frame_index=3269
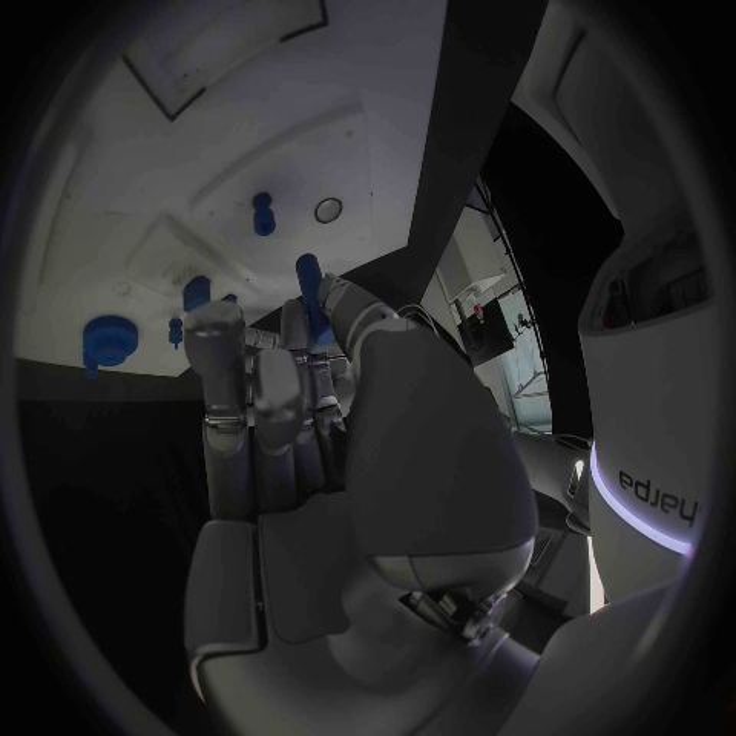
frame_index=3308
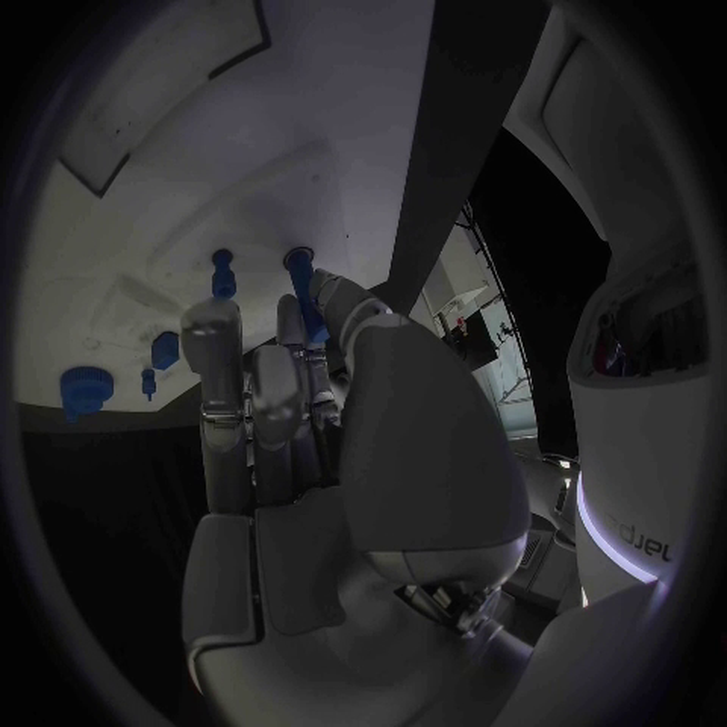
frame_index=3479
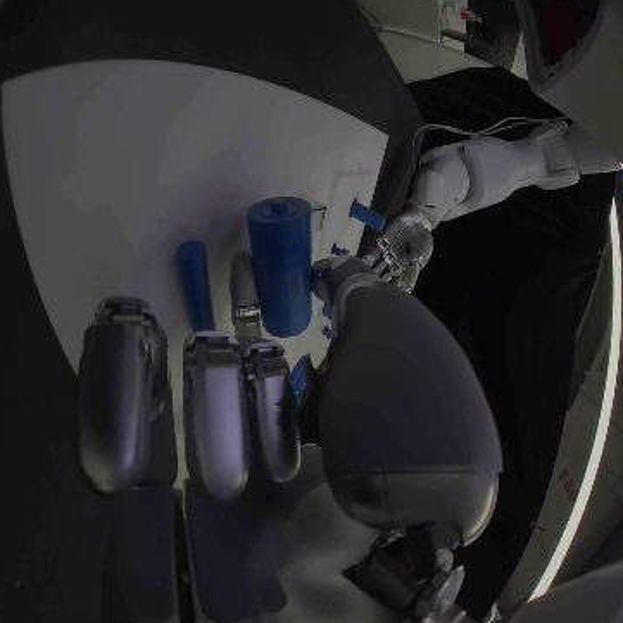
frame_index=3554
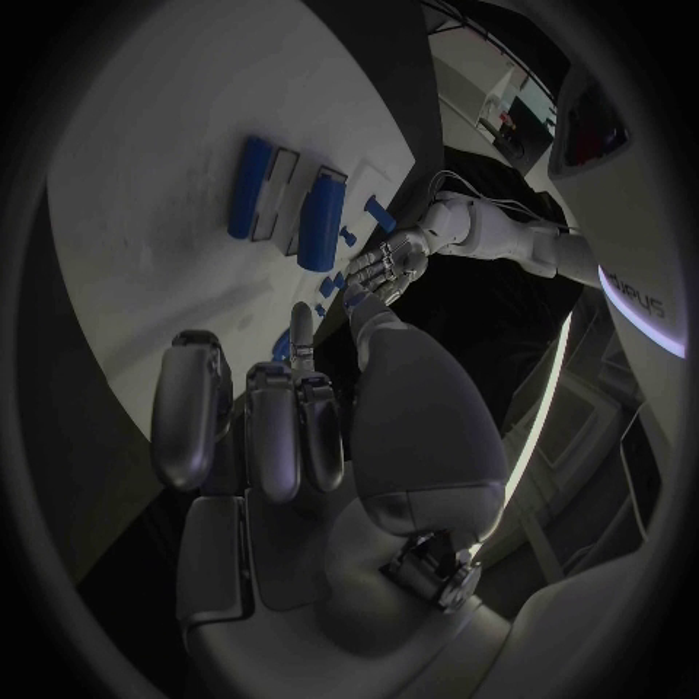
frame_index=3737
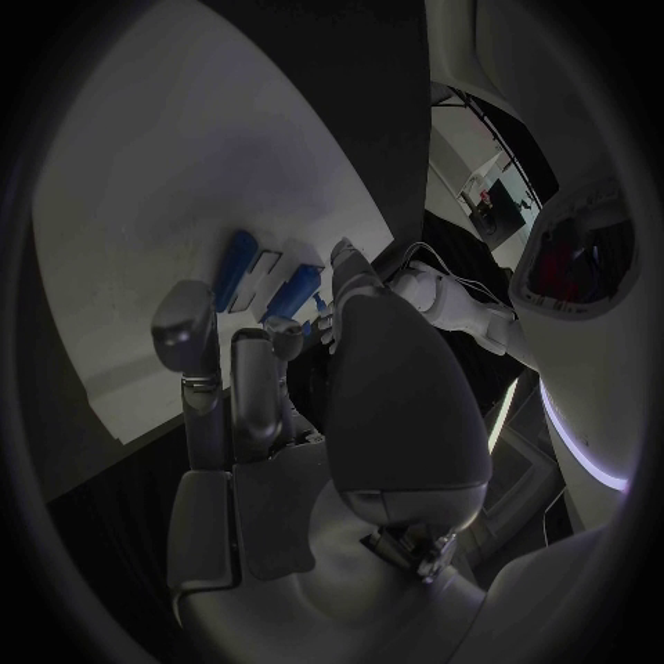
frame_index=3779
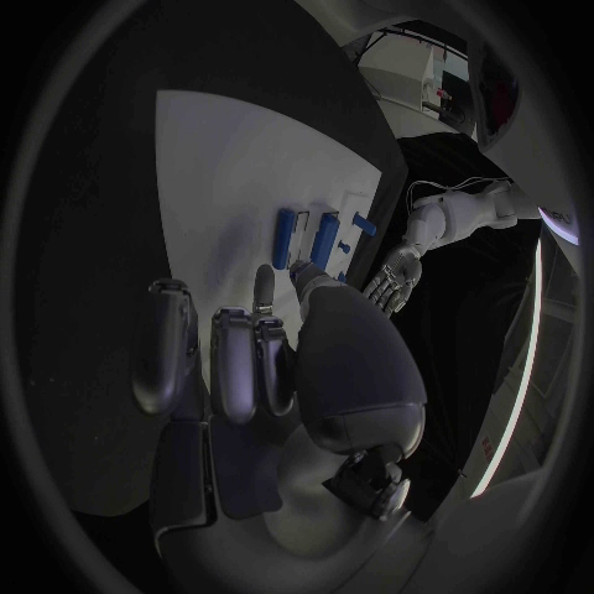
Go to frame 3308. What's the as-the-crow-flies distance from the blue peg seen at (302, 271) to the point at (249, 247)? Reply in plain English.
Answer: The 3D distance between the blue peg seen at (302, 271) and the point at (249, 247) comes to 3.4 cm.
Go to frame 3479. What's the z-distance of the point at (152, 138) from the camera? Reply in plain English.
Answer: The camera is separated from the point at (152, 138) by 7.1 cm.
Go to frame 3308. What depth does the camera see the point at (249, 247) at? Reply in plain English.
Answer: The camera sees the point at (249, 247) at a depth of 10.0 cm.
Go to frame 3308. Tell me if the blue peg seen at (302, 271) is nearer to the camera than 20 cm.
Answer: Yes.
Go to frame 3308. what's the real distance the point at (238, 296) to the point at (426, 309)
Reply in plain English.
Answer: distance from the point at (238, 296) to the point at (426, 309) is roughly 151.8 cm
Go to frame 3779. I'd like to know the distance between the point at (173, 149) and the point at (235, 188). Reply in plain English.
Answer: The real-world distance between the point at (173, 149) and the point at (235, 188) is approximately 4.8 cm.
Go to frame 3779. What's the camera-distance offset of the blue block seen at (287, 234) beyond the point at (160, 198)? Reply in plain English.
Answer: Compared with the point at (160, 198), the blue block seen at (287, 234) is farther from the lens by 8.2 cm.
